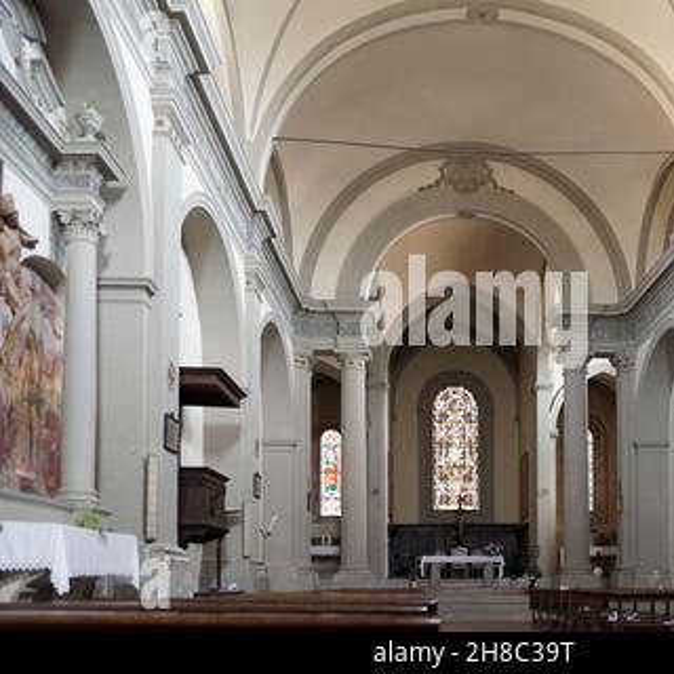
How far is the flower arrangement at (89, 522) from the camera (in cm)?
967.2
